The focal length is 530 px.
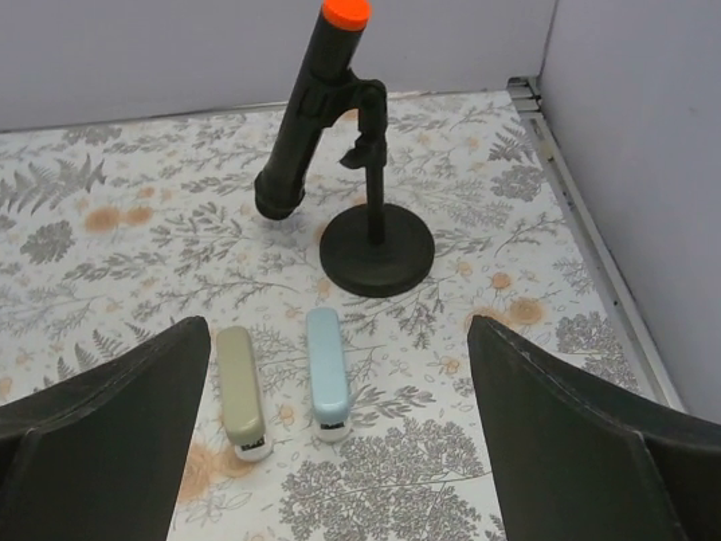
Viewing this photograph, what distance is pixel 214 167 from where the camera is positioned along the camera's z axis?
2.056 feet

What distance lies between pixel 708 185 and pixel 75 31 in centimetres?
69.2

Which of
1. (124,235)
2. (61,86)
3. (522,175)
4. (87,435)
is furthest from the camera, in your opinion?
(61,86)

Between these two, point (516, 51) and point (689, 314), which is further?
point (516, 51)

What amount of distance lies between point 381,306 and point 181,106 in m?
0.43

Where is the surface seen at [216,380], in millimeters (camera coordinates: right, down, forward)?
(-124, 95, 453)

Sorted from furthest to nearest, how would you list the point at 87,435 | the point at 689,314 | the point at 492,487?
the point at 689,314 → the point at 492,487 → the point at 87,435

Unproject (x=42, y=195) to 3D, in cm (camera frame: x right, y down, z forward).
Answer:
(-37.7, -8.9, 60.6)

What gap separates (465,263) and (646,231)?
0.558ft

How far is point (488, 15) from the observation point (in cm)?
65.5

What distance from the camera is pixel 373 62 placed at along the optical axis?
2.267 feet

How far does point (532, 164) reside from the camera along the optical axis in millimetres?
612

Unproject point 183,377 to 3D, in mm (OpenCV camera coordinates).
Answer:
(-42, 25, 124)

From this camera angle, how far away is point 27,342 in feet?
1.58

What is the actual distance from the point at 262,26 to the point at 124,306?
0.38 meters

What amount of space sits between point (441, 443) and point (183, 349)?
329mm

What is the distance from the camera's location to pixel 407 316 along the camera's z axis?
0.49 metres

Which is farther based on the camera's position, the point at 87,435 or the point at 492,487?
the point at 492,487

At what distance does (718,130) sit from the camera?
0.40 meters

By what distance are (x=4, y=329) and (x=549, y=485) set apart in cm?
54.6

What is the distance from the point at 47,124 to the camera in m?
0.71

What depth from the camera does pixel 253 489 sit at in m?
0.40

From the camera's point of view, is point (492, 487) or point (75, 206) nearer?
point (492, 487)
